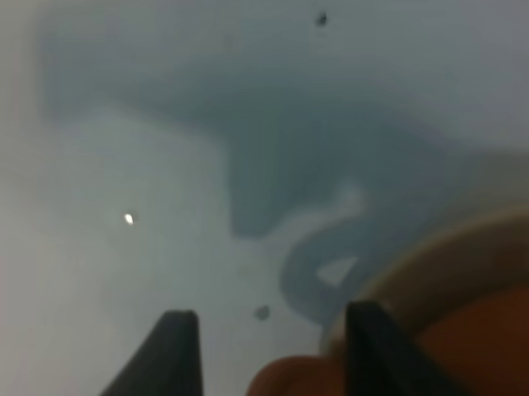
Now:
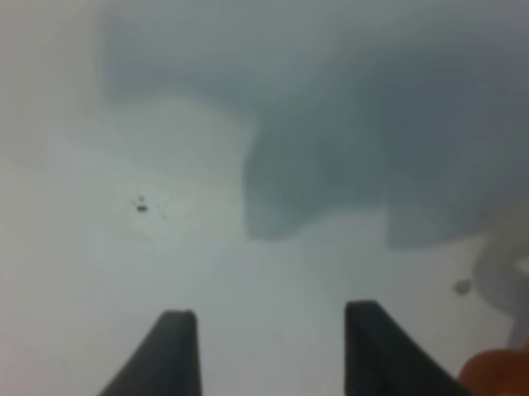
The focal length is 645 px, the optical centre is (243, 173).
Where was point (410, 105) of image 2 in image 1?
[197, 132]
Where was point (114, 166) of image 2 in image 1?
out of view
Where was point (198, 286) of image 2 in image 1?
[19, 322]
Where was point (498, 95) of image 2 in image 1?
[274, 118]
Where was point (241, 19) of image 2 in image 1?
[27, 60]
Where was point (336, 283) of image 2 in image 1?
[152, 307]
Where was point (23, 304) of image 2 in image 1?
out of view
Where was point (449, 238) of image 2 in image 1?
[250, 253]
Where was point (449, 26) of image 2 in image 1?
[221, 57]
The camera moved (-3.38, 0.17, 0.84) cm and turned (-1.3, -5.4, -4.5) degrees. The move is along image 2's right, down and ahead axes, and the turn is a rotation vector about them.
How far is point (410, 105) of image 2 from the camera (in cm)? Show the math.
In image 1: (197, 132)
Lens distortion: small
Corrected for the turn = (197, 132) rotated by (1.3, 5.4, 4.5) degrees = (262, 116)
Disparity in x = 262 − 410 = -148 px
Pixels from centre = 262 − 243 = 19 px
Depth = (focal length × move right − pixels from centre × move ahead) / disparity = (645 × (-3.38) − 19 × 0.84) / (-148) = (-2180.1 − 15.96) / (-148) = -2196.06 / (-148) = 14.8 cm
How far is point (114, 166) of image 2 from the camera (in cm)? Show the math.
In image 1: out of view, so can't triangulate
Depth by eye ≈ 16.5 cm
